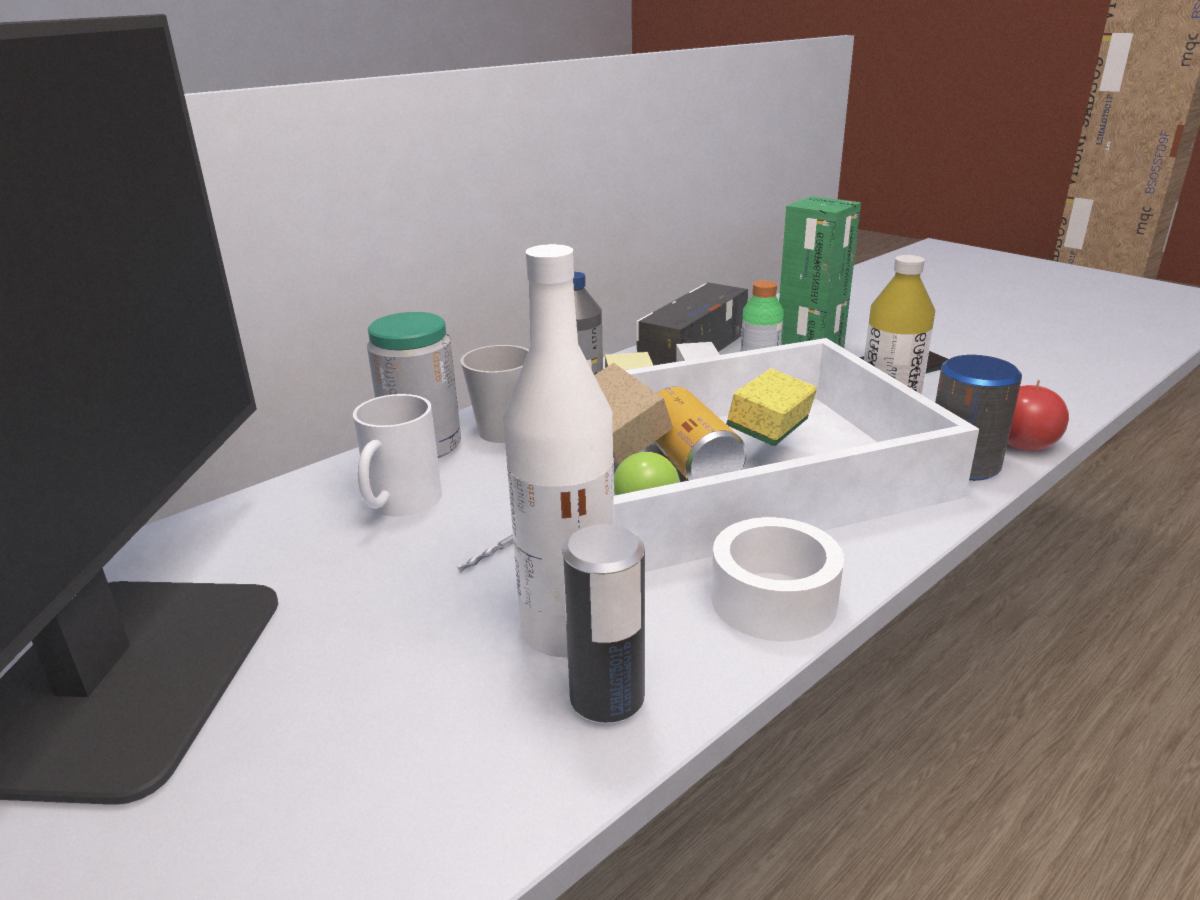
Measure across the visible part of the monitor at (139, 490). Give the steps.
Physical size: about 55.9 cm
Opposite edges: (139, 15), (139, 799)
Apparent size = 799 - 15 = 784 px
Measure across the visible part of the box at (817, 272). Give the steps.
Physical size: about 9.1 cm
Opposite edges: (781, 268), (852, 276)
Apparent size = sqrt((852 - 781)^2 + (276 - 268)^2) = 71 px
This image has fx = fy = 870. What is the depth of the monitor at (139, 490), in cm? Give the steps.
Depth = focal length * physical size / apparent size = 870 * 55.9 / 784 = 62.0 cm
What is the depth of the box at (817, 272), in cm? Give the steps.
Depth = focal length * physical size / apparent size = 870 * 9.1 / 71 = 111.5 cm
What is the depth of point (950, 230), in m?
3.95
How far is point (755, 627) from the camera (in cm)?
66.9
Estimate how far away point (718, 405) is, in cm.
100.5
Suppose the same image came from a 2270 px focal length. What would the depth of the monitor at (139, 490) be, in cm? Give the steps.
Depth = focal length * physical size / apparent size = 2270 * 55.9 / 784 = 161.9 cm
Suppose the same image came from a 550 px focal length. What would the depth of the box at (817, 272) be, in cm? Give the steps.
Depth = focal length * physical size / apparent size = 550 * 9.1 / 71 = 70.5 cm
